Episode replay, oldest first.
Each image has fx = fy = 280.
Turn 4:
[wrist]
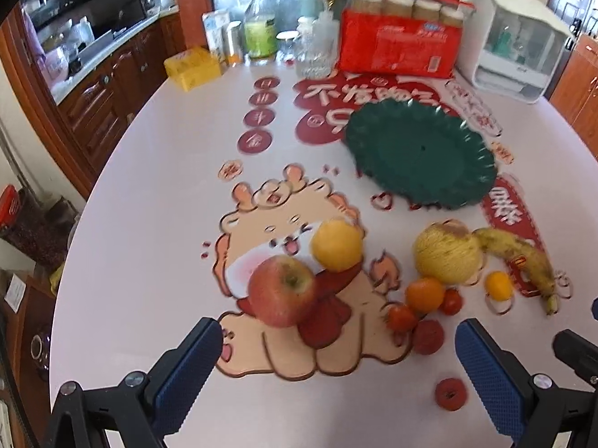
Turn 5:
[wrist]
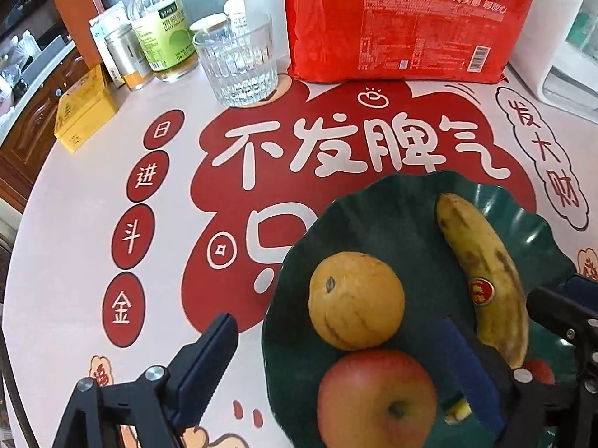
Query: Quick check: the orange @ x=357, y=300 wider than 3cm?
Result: Yes
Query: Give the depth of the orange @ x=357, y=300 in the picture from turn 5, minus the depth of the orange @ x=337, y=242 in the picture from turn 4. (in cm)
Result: -13.3cm
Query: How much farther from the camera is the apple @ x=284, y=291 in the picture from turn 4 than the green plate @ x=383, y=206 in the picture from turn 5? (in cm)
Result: 3.8cm
